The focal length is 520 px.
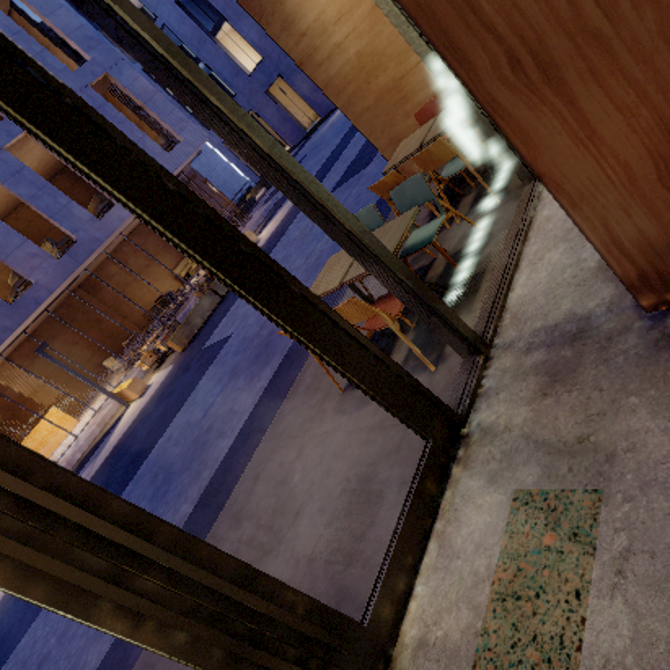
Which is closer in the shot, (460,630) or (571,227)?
(460,630)

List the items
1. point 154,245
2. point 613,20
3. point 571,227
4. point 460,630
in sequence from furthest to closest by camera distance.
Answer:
point 154,245, point 571,227, point 460,630, point 613,20

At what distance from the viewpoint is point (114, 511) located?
2.14m

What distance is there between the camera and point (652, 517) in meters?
1.95

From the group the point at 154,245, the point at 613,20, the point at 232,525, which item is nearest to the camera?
the point at 613,20

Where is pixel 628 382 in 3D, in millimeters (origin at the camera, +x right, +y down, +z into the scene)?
(1467, 236, 2424)

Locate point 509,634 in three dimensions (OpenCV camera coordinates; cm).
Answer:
(74, 126, 216)

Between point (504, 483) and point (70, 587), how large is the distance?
192 cm

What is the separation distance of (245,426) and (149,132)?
19963 millimetres

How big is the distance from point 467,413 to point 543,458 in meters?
0.72

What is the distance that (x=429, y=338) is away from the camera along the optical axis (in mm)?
4272

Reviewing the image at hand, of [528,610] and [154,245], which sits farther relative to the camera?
[154,245]

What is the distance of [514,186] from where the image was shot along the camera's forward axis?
4832 mm

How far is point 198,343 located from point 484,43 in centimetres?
1384

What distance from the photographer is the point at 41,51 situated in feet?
64.3

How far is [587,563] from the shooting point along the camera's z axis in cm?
206

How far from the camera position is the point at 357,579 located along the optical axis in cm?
315

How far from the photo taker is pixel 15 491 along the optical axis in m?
1.91

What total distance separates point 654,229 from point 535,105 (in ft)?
2.64

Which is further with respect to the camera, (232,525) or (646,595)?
(232,525)

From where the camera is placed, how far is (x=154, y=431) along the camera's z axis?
12.0 meters

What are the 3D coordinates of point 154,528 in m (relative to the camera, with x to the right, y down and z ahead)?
(-0.68, 0.75, 2.20)

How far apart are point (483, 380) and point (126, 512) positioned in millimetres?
2165
